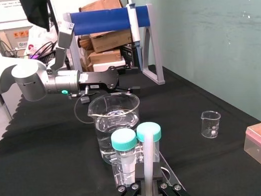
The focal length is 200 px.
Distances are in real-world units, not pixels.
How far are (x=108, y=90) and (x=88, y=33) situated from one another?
0.816ft

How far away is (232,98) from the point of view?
0.919m

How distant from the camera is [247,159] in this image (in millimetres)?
366

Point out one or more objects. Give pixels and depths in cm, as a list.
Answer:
- rod [150, 167]: 15.2 cm

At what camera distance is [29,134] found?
517 mm

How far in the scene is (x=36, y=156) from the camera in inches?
17.17

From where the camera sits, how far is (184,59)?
1.238 m

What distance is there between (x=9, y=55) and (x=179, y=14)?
1.246 meters

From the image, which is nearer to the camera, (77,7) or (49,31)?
(49,31)

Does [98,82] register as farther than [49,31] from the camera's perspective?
No

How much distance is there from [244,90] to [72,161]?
0.765 meters

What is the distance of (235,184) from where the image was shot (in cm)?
32.0

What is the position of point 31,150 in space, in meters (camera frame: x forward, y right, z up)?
(0.458, -0.227, -0.121)

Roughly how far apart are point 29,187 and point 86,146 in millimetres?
133

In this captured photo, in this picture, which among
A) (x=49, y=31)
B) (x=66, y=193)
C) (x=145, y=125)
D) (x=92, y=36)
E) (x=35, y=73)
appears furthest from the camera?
(x=92, y=36)

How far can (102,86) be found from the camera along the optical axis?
19.02 inches

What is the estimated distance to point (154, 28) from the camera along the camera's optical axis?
679 millimetres

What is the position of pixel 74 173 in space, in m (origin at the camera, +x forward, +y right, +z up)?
(0.380, -0.107, -0.144)
